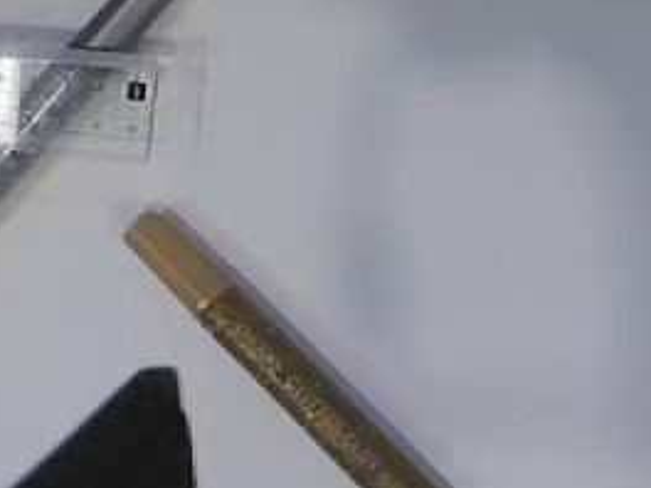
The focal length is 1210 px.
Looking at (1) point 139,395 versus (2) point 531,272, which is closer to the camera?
(1) point 139,395

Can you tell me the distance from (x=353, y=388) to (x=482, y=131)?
0.265 ft

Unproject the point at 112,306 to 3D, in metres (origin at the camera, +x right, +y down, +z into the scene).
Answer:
(-0.061, 0.018, 0.361)

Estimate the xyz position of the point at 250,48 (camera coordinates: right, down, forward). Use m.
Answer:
(-0.022, -0.056, 0.349)

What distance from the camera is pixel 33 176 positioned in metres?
0.365

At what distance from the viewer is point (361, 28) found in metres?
0.341

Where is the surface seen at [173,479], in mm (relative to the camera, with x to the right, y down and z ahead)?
(-13, 21, 113)

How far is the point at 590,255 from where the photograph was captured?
0.329 metres

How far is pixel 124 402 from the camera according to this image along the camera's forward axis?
112 millimetres

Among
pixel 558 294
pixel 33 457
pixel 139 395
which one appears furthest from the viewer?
pixel 33 457

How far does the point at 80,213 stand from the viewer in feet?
1.189

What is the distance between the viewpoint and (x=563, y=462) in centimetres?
33.4

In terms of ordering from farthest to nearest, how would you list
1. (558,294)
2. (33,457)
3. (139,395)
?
(33,457) → (558,294) → (139,395)

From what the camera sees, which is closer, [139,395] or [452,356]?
[139,395]

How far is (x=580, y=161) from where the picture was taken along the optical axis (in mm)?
329

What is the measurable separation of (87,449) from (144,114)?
0.249m

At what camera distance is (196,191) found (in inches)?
13.94

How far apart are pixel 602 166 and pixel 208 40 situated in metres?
0.119

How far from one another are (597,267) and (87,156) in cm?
15.1

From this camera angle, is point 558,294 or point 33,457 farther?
point 33,457

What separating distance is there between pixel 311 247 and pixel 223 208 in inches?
1.11

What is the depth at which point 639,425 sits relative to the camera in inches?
12.92

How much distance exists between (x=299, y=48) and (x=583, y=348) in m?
0.117
